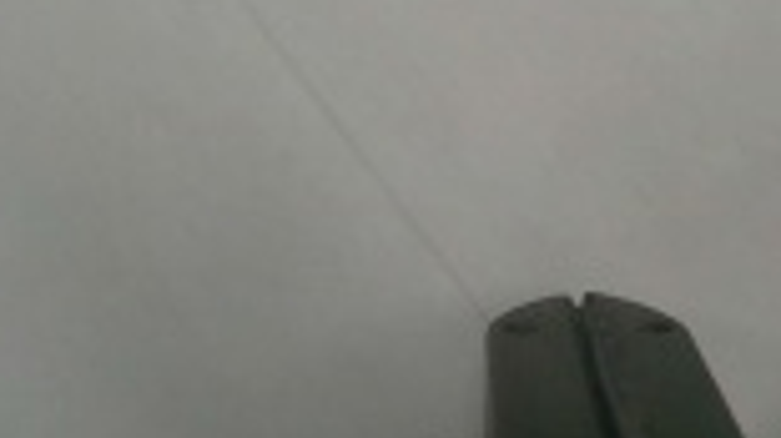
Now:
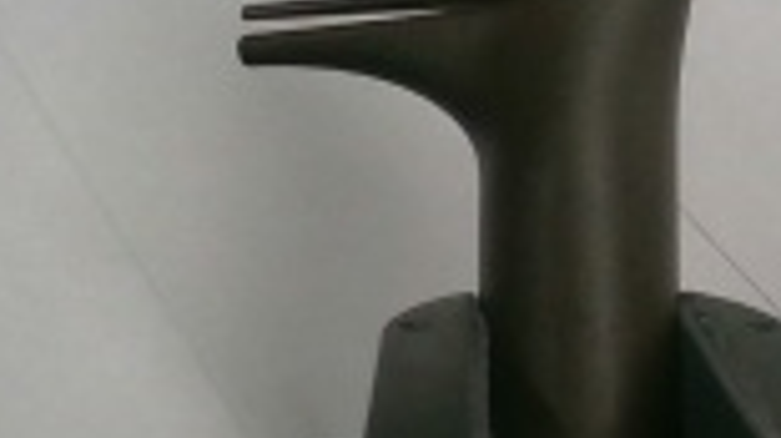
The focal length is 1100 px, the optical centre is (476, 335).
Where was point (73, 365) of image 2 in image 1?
[67, 40]
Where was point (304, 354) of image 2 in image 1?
out of view
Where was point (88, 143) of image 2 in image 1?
out of view
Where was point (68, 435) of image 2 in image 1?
[76, 152]
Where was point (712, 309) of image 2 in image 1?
on the gripper
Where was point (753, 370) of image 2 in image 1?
on the gripper
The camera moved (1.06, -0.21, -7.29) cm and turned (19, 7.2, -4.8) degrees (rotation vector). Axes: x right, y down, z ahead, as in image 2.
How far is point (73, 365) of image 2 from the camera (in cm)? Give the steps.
Match in image 1: (67, 40)
Lens distortion: small
Corrected for the turn = (67, 40) rotated by (-19, -7.2, 4.8) degrees = (-68, 367)
Shift in x = -68 - 73 = -141 px
Pixels from centre = -68 - 476 = -544 px
Depth = (focal length * move right - pixels from centre * move ahead) / shift = (1100 * 1.06 - (-544) * (-7.29)) / (-141) = (1166 - 3965.76) / (-141) = -2799.76 / (-141) = 19.9 cm
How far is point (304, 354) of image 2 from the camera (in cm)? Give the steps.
Match in image 1: out of view, so can't triangulate
Depth ≈ 20.0 cm
